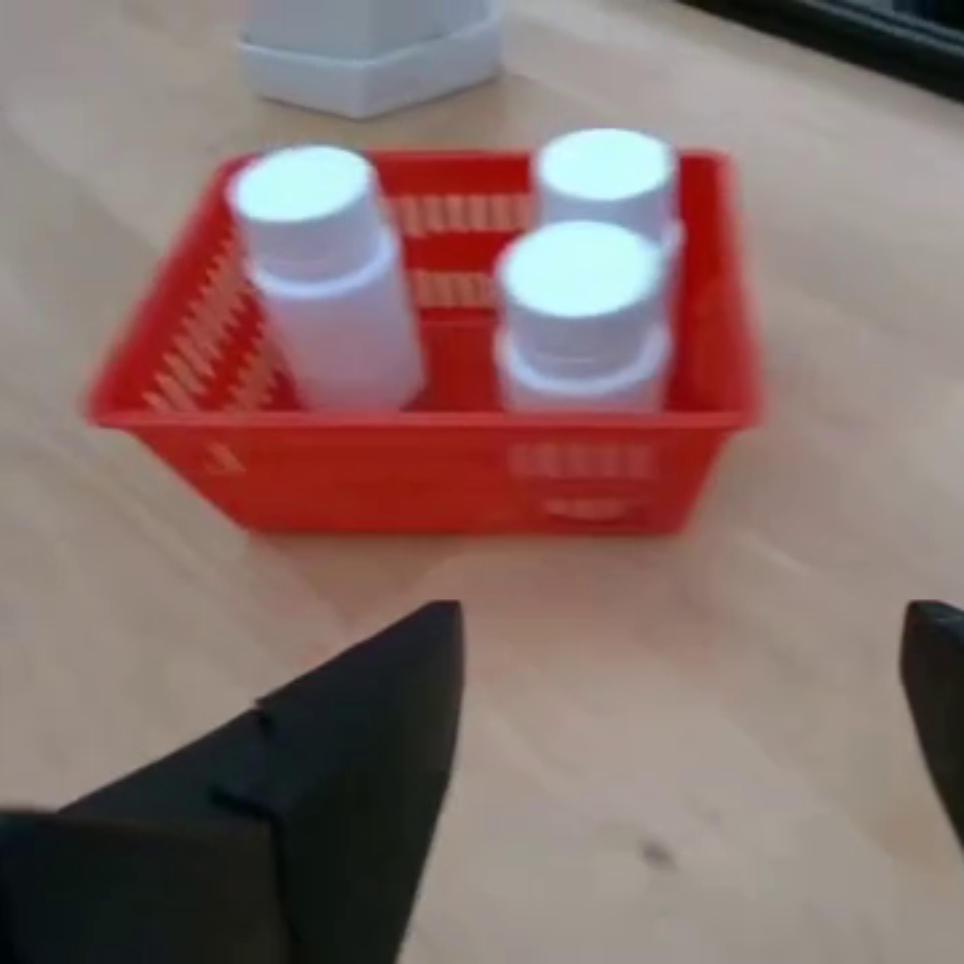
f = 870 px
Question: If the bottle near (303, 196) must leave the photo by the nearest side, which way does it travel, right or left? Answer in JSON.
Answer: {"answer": "left"}

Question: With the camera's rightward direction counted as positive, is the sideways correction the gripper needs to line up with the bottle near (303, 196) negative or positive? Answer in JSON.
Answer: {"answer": "negative"}

